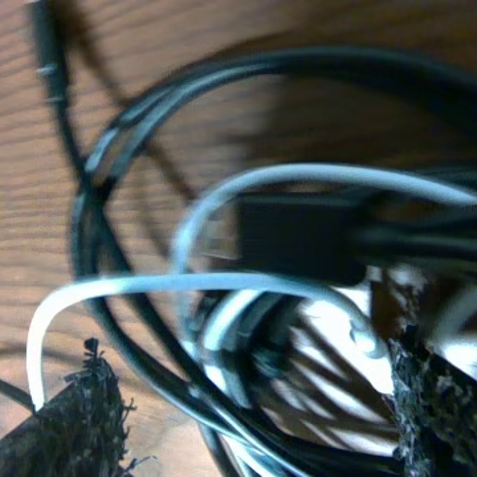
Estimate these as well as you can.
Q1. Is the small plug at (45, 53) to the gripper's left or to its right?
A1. left

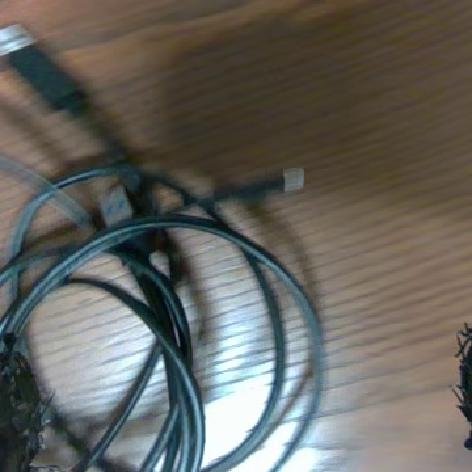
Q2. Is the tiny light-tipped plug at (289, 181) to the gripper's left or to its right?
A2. right

